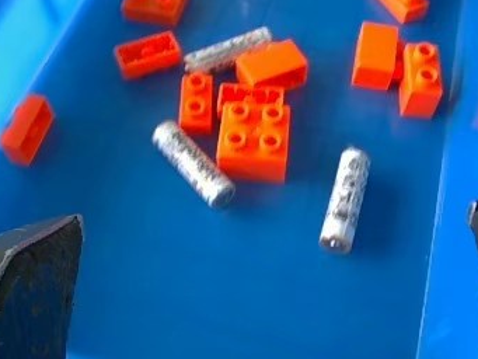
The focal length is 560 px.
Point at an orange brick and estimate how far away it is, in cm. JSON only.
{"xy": [254, 131], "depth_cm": 24.3}
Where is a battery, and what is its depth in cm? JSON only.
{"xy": [210, 184], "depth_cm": 23.6}
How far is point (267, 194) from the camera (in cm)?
24.5
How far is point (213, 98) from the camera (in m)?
0.27
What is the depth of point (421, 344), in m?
0.21
